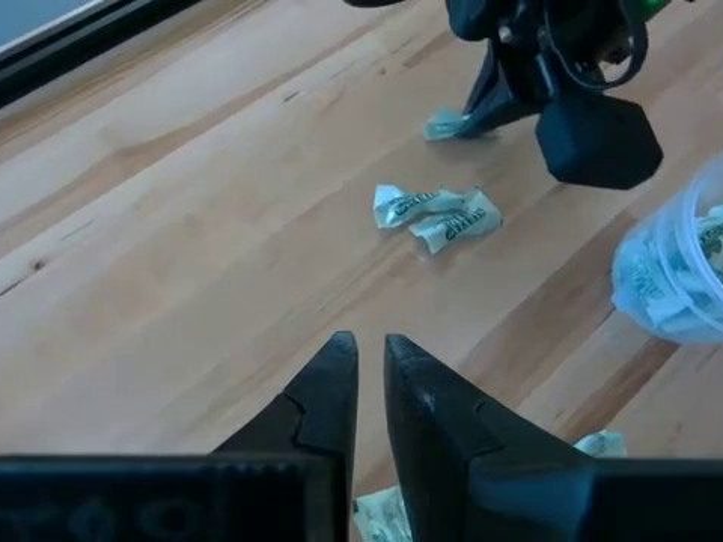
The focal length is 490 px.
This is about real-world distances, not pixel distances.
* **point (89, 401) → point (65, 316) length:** 5.3 centimetres
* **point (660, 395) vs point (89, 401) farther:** Point (660, 395)
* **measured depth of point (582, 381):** 31.3 centimetres
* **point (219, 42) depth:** 35.3 centimetres
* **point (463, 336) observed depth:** 31.1 centimetres
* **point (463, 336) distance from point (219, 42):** 27.2 centimetres
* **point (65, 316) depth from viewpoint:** 27.7 centimetres
